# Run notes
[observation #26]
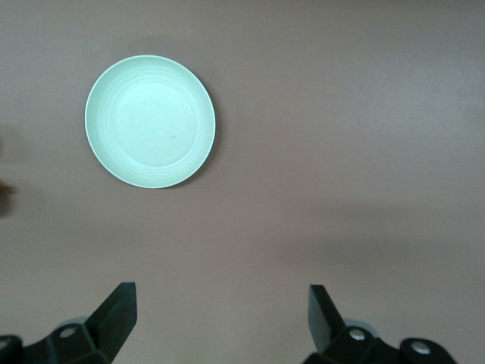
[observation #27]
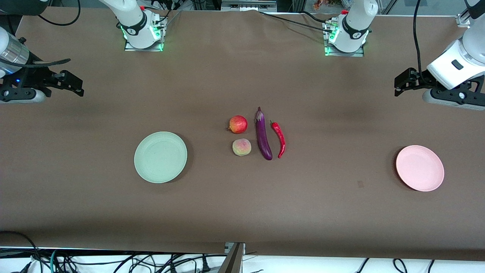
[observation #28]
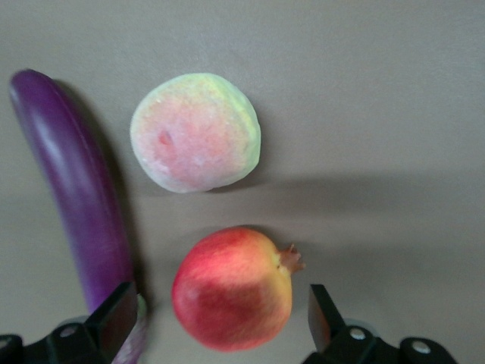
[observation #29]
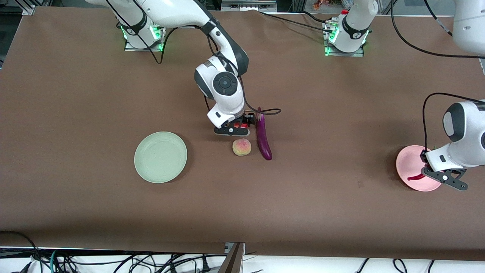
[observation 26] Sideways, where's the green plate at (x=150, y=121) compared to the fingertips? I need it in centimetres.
My estimate is 15.4 cm to the left.

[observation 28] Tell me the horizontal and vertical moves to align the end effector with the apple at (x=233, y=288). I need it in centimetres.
Go 0.5 cm to the right and 0.0 cm up.

